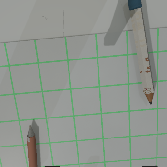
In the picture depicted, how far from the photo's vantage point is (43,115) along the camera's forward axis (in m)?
0.163

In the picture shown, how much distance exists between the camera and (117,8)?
14.4 centimetres

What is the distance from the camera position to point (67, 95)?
15.9 cm

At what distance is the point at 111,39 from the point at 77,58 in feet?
0.116

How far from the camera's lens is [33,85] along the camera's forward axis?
0.156 metres

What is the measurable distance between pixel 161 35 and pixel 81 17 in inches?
2.94

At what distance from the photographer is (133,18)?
0.452 feet

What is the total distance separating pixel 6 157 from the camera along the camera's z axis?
172 millimetres

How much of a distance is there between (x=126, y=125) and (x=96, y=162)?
0.172ft

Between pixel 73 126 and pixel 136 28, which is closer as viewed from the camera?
pixel 136 28

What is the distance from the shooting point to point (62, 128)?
6.54 inches

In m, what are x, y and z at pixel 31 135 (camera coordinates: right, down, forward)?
(-0.052, 0.052, 0.159)

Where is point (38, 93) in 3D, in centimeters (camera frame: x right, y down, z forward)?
(-4.4, 1.0, 15.8)

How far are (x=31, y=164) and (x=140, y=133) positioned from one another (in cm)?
11.7

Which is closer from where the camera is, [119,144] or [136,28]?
[136,28]

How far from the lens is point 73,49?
0.150 meters
